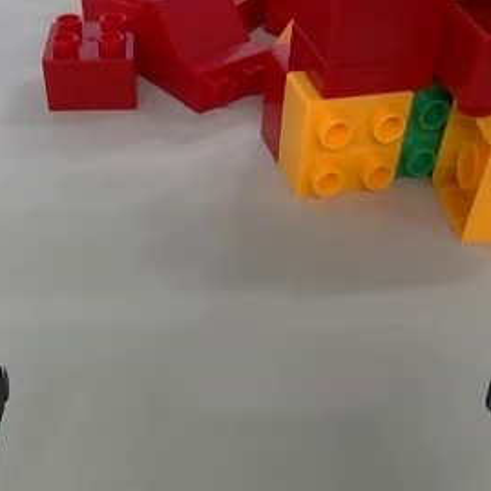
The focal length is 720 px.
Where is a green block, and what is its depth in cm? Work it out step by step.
Pixel: (428, 134)
Opposite edges: (415, 177), (435, 86)
Apparent size = sqrt((435 - 415)^2 + (177 - 86)^2) = 93 px
True size: about 2.7 cm
Depth = focal length * true size / apparent size = 720 * 2.7 / 93 = 20.9 cm
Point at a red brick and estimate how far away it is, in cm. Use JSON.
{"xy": [367, 11], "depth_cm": 18.0}
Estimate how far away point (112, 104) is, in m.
0.24
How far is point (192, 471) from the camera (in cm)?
14.3
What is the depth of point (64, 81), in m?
0.24
